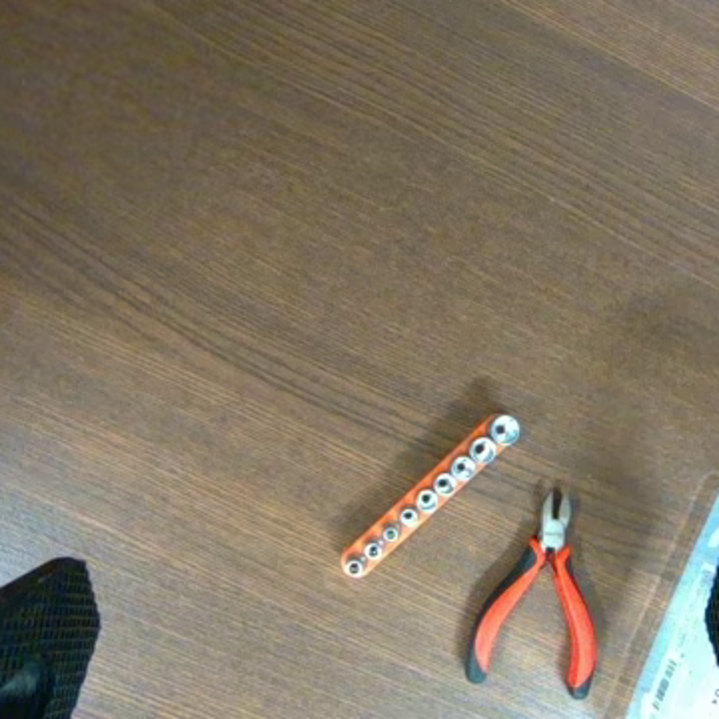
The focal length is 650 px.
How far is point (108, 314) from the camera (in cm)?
35.7
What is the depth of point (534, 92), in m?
0.39
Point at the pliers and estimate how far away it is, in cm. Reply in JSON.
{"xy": [550, 550], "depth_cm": 35.8}
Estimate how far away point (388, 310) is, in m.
0.37
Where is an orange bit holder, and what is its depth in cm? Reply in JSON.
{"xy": [358, 562], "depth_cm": 34.3}
